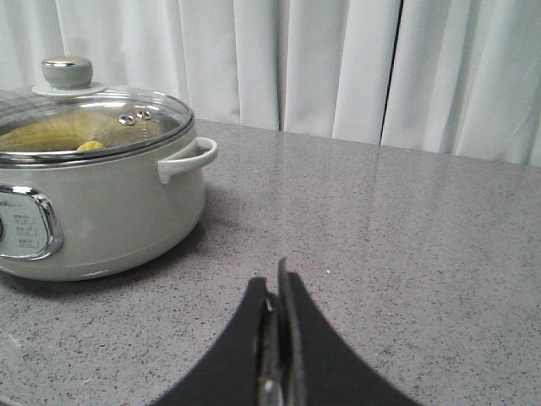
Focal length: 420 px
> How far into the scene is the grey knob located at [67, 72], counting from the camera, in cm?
46.0 cm
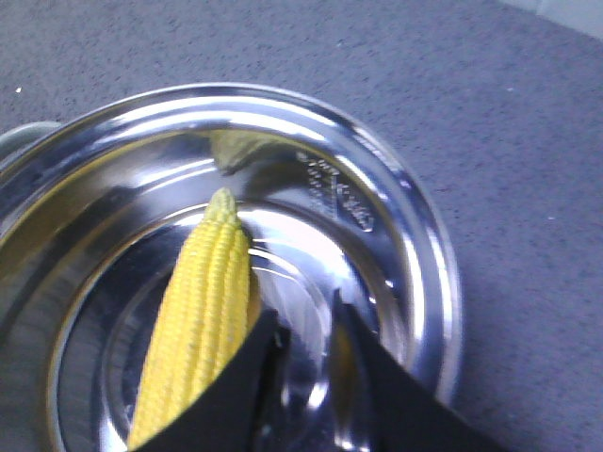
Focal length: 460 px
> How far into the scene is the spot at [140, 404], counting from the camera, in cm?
21.0 cm
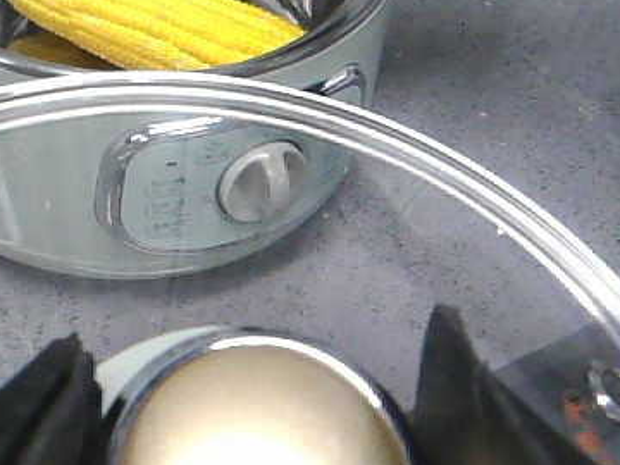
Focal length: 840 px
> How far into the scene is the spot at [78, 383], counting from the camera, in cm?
10.2 cm
